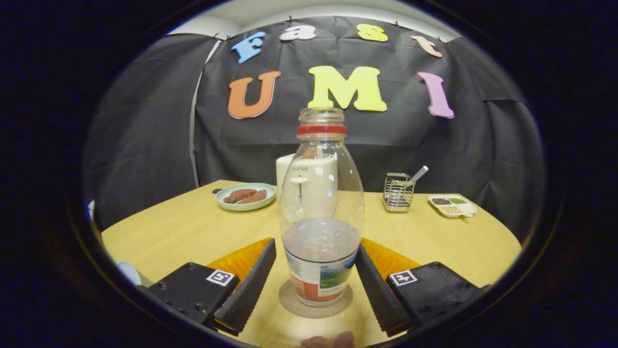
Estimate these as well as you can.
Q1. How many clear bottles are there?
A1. There is one clear bottle.

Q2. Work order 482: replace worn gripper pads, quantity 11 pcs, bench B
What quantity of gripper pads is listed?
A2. 11 pcs

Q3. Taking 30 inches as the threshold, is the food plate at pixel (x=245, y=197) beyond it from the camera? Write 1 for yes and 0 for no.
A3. 0

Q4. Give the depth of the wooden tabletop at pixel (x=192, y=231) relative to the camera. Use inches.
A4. The range from the camera to the wooden tabletop at pixel (x=192, y=231) is 11.2 inches.

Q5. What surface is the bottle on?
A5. A light wooden table

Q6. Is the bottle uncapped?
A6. Yes, it has no cap

